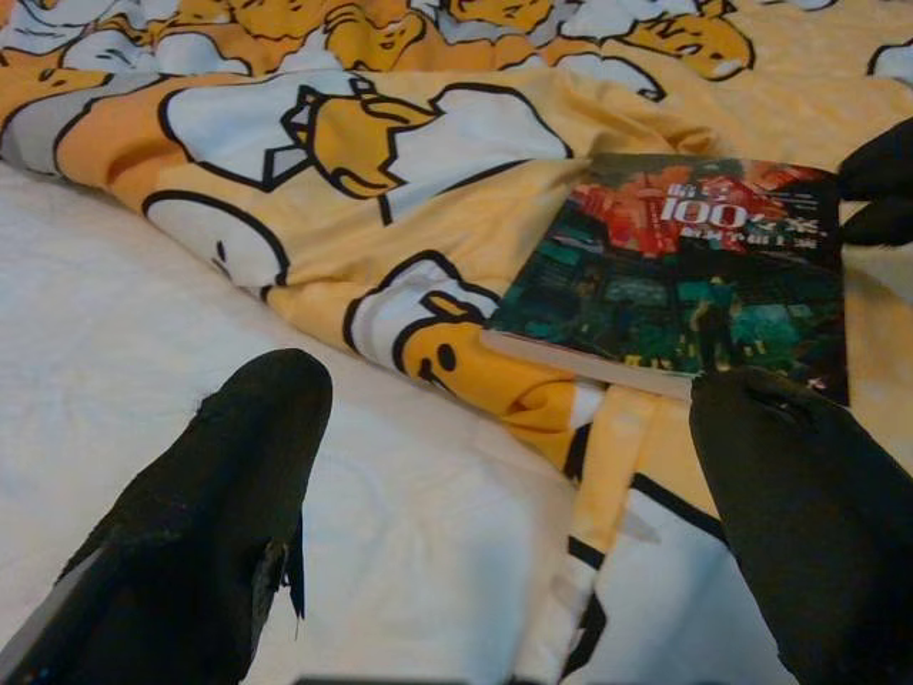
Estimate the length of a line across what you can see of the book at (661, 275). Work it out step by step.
Actual span ≈ 13.9 cm
Edge pixels: (522, 269), (842, 283)
Apparent span = √((842 − 522)² + (283 − 269)²) = 320 px
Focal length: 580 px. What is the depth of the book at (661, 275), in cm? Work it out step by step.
Distance = focal length × actual span / apparent span = 580 × 13.9 / 320 = 25.2 cm
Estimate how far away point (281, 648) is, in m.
0.206
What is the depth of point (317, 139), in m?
0.338
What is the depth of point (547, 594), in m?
0.211
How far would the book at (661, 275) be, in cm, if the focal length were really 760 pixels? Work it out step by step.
Distance = focal length × actual span / apparent span = 760 × 13.9 / 320 = 33.0 cm
